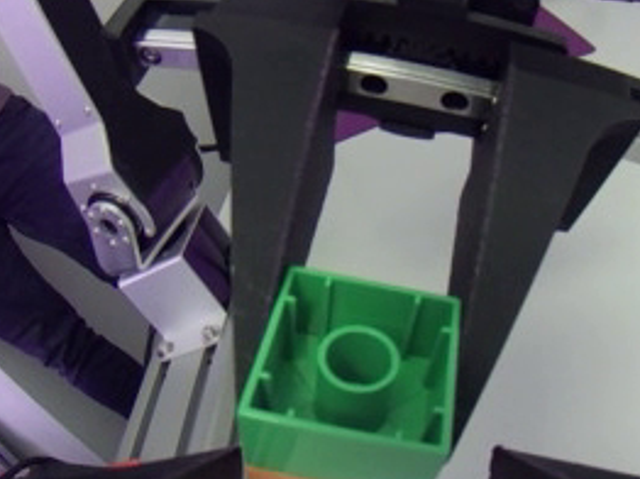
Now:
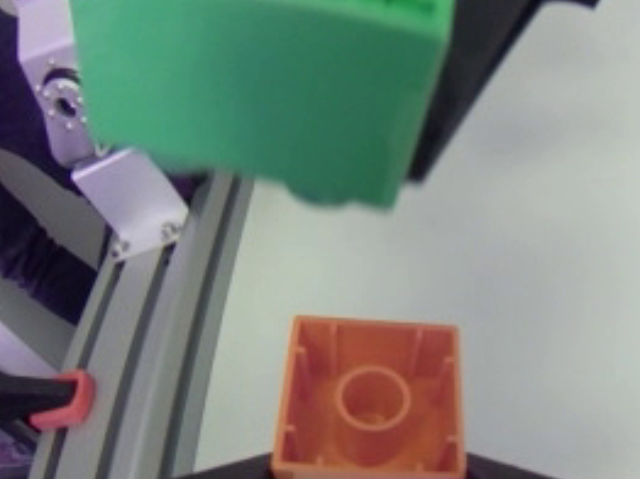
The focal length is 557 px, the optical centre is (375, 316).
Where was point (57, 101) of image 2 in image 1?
[100, 221]
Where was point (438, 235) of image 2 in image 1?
hidden
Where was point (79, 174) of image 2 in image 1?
[123, 282]
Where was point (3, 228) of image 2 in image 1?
[44, 318]
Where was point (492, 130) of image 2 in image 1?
hidden
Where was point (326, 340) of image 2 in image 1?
moved
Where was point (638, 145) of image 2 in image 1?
[630, 230]
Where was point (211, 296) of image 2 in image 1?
hidden
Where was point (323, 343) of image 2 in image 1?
moved
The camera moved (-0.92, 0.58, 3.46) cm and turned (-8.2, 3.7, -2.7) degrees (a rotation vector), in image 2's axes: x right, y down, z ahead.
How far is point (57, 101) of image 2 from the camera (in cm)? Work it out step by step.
Match in image 1: (100, 221)
Lens distortion: too large to triangulate
Depth ≈ 24.4 cm
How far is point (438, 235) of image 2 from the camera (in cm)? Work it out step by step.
Match in image 1: hidden, so can't triangulate
Depth ≈ 28.8 cm
